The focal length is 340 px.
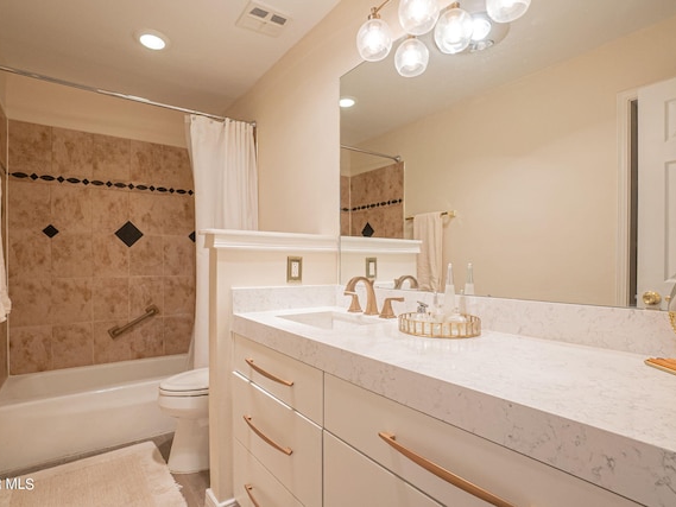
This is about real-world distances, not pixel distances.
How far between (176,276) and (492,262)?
283 centimetres

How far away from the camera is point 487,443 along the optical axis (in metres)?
0.59

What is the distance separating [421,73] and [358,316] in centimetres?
107

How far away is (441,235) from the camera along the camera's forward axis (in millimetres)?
1402

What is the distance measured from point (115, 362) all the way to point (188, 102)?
2.33 metres

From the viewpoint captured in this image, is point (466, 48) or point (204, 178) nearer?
point (466, 48)

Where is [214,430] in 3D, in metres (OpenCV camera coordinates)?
(-0.57, 0.81, 1.56)

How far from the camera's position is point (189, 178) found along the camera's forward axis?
3.27 m

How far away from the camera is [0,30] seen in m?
2.01

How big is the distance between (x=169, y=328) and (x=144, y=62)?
2.16m

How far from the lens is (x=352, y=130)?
5.82ft

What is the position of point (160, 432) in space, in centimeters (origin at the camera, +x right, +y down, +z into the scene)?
(-116, 118, 223)

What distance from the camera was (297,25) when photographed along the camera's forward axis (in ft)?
6.60

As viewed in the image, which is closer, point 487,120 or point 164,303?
point 487,120

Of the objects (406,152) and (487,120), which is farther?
(406,152)

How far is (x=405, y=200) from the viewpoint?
155cm

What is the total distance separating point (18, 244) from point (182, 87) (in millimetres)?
1717

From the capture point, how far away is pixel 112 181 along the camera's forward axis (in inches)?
113

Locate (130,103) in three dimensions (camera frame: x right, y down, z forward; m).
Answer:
(-1.82, -1.31, 2.96)

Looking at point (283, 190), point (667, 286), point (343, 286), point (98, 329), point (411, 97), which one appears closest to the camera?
point (667, 286)

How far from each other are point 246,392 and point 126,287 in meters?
2.17

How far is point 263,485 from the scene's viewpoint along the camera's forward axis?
124 cm

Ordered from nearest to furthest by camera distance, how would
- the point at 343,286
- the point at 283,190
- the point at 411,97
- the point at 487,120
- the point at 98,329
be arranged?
the point at 487,120, the point at 411,97, the point at 343,286, the point at 283,190, the point at 98,329
